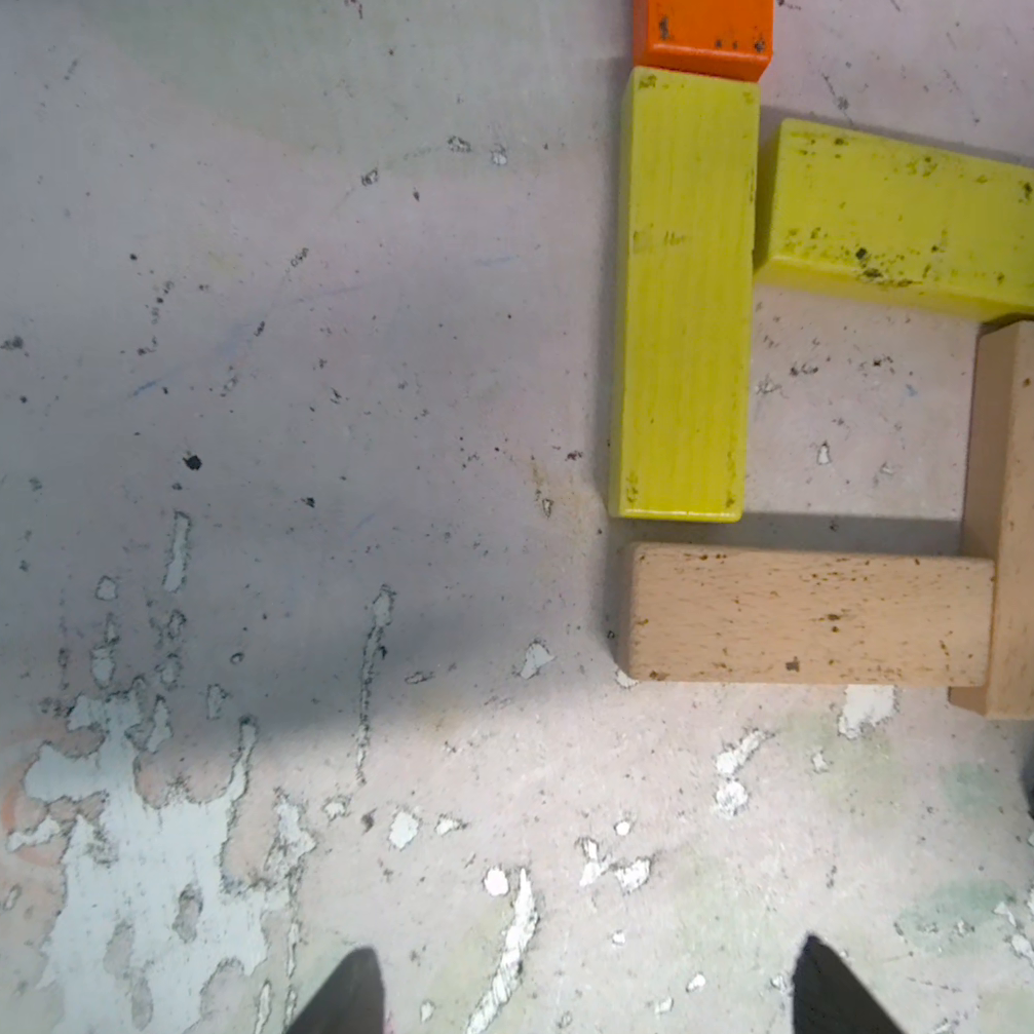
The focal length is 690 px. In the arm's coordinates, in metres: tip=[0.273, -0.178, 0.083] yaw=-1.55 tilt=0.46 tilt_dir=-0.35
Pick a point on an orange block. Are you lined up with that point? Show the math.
Orange block: pixel (728, 46)
Where the gripper would land: (537, 775)
Error right in the picture ≈ 0.039 m
Error up in the picture ≈ 0.151 m
Picture right, in the arm's axes = (cos(yaw), sin(yaw)) = (cos(-1.55), sin(-1.55)) = (0.021, -1.000)
Picture up, in the arm's axes = (-sin(yaw), cos(yaw)) = (1.000, 0.021)
Move = error right · picture right + error up · picture up = 0.039 · (0.021, -1.000) + 0.151 · (1.000, 0.021) = (0.152, -0.036) m
Target = tip + move = (0.273, -0.178) + (0.152, -0.036) = (0.425, -0.214) m
Distance to move = √(0.152² + (-0.036)²) = 0.156 m
Lined up (within 0.02 m)? 0.156 ≥ 0.02, so no
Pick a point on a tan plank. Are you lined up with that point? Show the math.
Tan plank: pixel (728, 615)
Where the gripper would land: (537, 775)
Error right in the picture ≈ 0.042 m
Error up in the picture ≈ 0.037 m
Picture right, in the arm's axes = (cos(yaw), sin(yaw)) = (cos(-1.55), sin(-1.55)) = (0.021, -1.000)
Picture up, in the arm's axes = (-sin(yaw), cos(yaw)) = (1.000, 0.021)
Move = error right · picture right + error up · picture up = 0.042 · (0.021, -1.000) + 0.037 · (1.000, 0.021) = (0.038, -0.041) m
Target = tip + move = (0.273, -0.178) + (0.038, -0.041) = (0.311, -0.219) m
Distance to move = √(0.038² + (-0.041)²) = 0.056 m
Lined up (within 0.02 m)? 0.056 ≥ 0.02, so no
